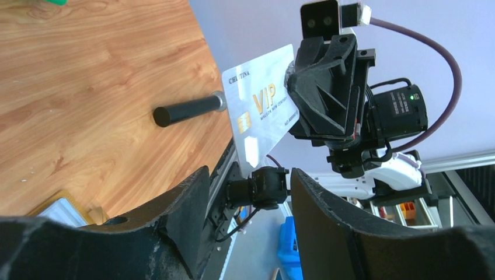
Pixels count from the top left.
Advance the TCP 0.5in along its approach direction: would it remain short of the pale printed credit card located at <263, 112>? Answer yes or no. Yes
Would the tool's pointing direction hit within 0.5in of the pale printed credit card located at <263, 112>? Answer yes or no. No
